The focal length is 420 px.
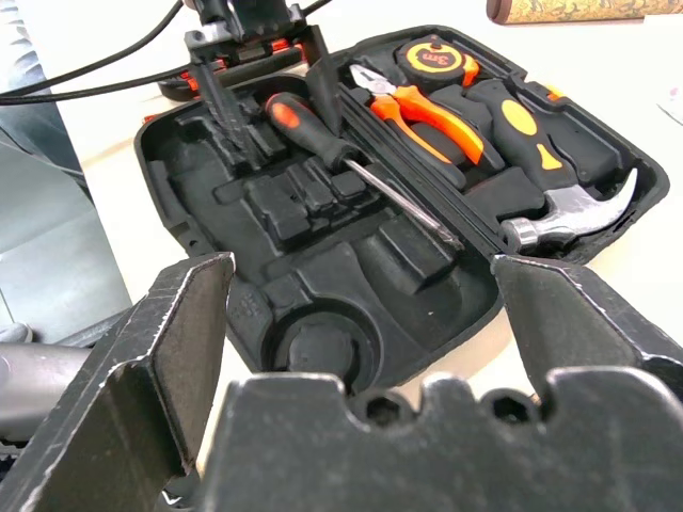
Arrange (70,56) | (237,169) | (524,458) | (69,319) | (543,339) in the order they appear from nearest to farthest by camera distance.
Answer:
(524,458)
(543,339)
(237,169)
(70,56)
(69,319)

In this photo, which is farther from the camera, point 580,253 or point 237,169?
point 237,169

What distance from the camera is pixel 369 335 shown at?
0.21 m

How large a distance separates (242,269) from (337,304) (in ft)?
0.20

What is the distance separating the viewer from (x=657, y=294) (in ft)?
0.76

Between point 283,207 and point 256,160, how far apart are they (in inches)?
2.05

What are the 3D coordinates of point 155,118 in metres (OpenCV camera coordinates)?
(-0.124, -0.094, 0.288)

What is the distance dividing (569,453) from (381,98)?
304 millimetres

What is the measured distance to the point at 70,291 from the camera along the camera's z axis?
1.11m

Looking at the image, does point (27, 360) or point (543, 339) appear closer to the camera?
point (543, 339)

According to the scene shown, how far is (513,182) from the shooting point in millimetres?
270

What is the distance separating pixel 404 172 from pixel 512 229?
0.247 ft

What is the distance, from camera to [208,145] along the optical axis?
306mm

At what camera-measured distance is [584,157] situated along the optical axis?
28.4cm

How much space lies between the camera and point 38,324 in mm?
1049

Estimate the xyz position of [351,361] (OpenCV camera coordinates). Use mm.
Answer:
(7, 51, 206)

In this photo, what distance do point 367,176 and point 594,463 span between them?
239mm

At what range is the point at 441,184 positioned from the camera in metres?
0.27

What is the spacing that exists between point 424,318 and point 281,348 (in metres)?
0.07

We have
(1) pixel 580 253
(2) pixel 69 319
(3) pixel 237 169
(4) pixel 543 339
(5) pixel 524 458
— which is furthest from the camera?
(2) pixel 69 319

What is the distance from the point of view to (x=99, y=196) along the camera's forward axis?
28.8 cm

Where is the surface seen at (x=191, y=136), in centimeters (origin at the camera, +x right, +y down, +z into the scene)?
(-10.6, -8.8, 30.8)

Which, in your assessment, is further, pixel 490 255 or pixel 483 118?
pixel 483 118
